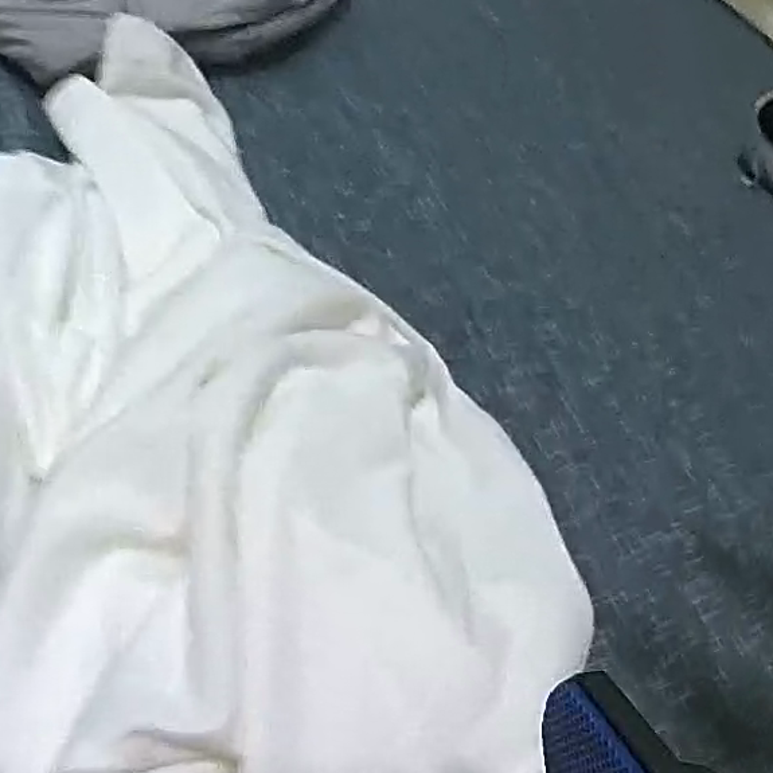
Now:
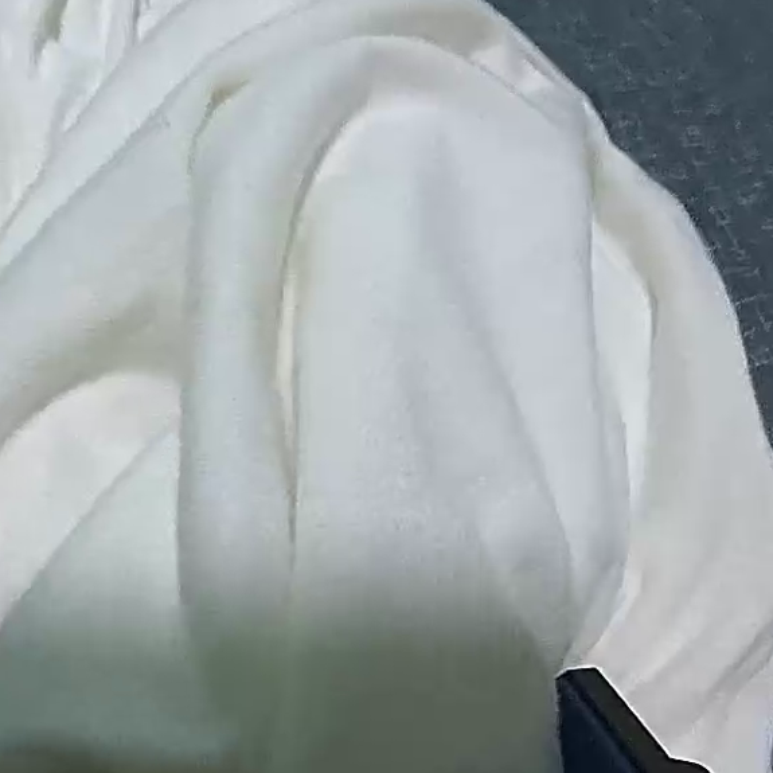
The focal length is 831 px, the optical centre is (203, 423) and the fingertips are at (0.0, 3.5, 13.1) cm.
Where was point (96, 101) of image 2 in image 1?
[106, 382]
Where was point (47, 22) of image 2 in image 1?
[61, 305]
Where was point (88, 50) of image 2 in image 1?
[92, 329]
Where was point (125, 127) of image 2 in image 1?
[129, 402]
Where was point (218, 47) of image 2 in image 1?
[189, 348]
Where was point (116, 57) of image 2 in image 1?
[112, 336]
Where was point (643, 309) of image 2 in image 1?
[477, 505]
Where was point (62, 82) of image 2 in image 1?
[77, 357]
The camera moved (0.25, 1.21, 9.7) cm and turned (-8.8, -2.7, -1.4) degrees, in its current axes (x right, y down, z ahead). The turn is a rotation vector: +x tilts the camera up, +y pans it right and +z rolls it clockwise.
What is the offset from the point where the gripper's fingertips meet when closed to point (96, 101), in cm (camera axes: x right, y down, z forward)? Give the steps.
Same point in image 1: (106, 382)
Lens distortion: too large to triangulate
Estimated depth ~ 14.2 cm
Right of the camera ~ -1.9 cm
Down from the camera ~ -5.9 cm
Offset = (right, down, depth) - fingertips = (-1.9, -5.9, 14.2) - (0.0, 3.5, 13.1) = (-1.9, -9.4, 1.1) cm
Is that point where the fingertips would close? no
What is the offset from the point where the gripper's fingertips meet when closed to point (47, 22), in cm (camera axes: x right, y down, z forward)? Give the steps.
Same point in image 1: (61, 305)
Lens distortion: too large to triangulate
Estimated depth ~ 18.4 cm
Right of the camera ~ -3.8 cm
Down from the camera ~ -9.8 cm
Offset = (right, down, depth) - fingertips = (-3.8, -9.8, 18.4) - (0.0, 3.5, 13.1) = (-3.8, -13.3, 5.3) cm
Is that point where the fingertips would close? no
